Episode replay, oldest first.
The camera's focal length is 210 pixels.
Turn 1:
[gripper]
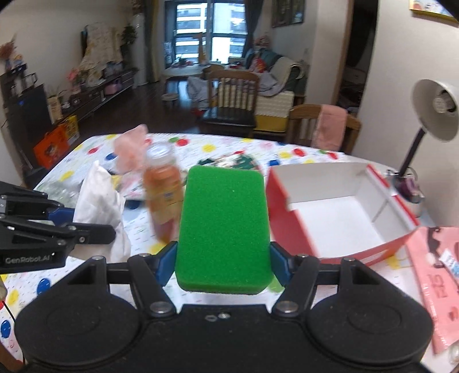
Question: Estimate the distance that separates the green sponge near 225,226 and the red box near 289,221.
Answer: Best guess: 0.211 m.

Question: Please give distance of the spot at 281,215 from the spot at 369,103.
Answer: ~0.992 m

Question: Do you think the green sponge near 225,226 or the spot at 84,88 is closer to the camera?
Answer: It looks like the green sponge near 225,226 is nearer.

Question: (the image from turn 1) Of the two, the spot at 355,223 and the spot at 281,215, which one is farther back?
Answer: Farther: the spot at 355,223

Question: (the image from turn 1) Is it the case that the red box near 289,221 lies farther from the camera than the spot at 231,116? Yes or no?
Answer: no

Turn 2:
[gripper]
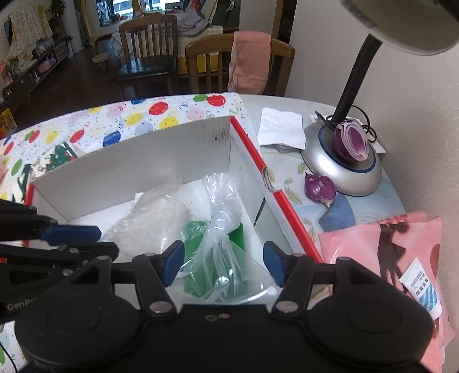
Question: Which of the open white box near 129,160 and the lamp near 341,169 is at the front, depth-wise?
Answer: The open white box is closer to the camera.

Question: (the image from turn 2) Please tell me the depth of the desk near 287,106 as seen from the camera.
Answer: It's roughly 0.440 m from the lens.

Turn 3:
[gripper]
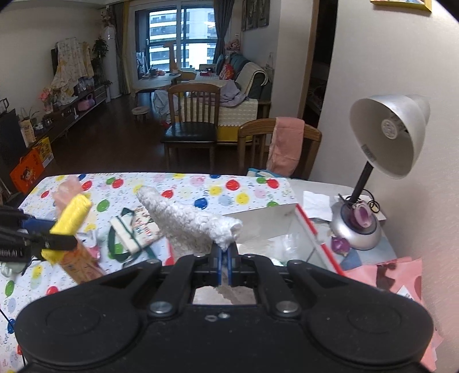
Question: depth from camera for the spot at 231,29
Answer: About 3.516 m from the camera.

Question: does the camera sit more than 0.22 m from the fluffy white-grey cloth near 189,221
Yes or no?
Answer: no

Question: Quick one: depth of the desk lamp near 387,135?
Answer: That's 0.268 m.

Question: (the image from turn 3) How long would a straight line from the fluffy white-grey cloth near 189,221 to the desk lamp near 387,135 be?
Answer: Roughly 0.339 m in a straight line.

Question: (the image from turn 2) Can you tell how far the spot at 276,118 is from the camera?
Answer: It's roughly 0.409 m from the lens.

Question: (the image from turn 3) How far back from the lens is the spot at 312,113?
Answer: Maybe 3.148 m.

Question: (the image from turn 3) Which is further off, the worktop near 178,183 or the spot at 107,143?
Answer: The spot at 107,143, I'd say.

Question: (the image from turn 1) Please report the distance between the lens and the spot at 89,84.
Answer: Roughly 2.573 m from the viewpoint.

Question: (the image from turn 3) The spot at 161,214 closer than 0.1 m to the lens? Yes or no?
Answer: no

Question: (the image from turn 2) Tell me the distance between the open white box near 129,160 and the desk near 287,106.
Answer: It's about 0.362 m.

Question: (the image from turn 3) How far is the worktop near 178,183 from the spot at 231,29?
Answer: That's roughly 4.508 m.

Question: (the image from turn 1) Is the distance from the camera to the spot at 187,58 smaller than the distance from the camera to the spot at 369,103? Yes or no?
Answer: no

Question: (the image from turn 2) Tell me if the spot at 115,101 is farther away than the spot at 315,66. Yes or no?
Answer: yes

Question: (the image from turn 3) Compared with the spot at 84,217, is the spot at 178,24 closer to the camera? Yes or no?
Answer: no

